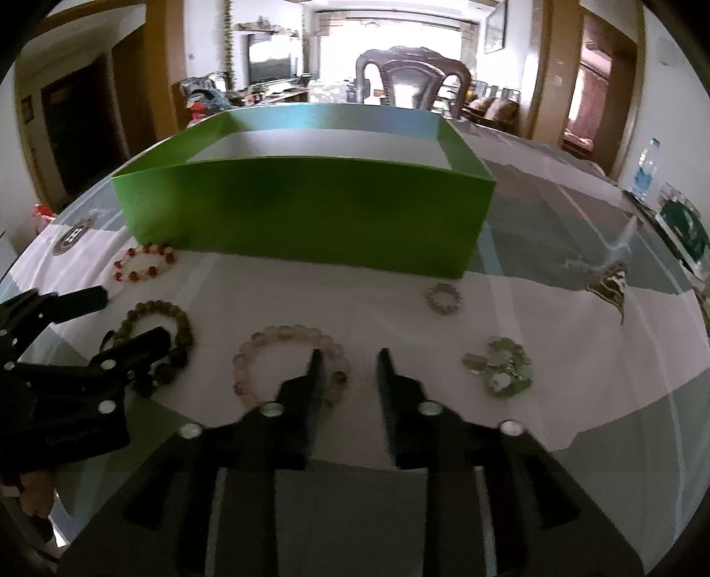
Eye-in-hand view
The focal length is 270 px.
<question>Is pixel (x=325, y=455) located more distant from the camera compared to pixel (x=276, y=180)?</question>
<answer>No.</answer>
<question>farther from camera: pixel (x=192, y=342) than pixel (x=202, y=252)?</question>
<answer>No.</answer>
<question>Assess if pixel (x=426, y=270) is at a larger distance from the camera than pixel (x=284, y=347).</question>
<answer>Yes.</answer>
